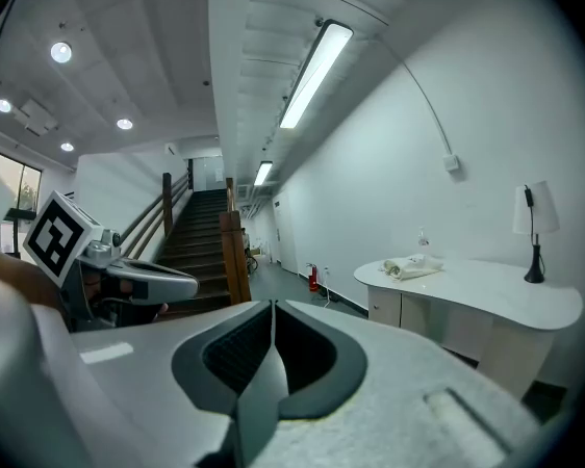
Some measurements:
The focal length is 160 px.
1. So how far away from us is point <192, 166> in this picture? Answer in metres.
About 4.47 m from the camera.
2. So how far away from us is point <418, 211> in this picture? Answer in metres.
About 1.00 m from the camera.
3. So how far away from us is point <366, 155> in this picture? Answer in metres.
About 1.34 m from the camera.
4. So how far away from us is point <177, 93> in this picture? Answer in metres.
About 1.74 m from the camera.
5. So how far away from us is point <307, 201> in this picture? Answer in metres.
About 2.63 m from the camera.
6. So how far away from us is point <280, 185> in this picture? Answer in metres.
About 3.79 m from the camera.
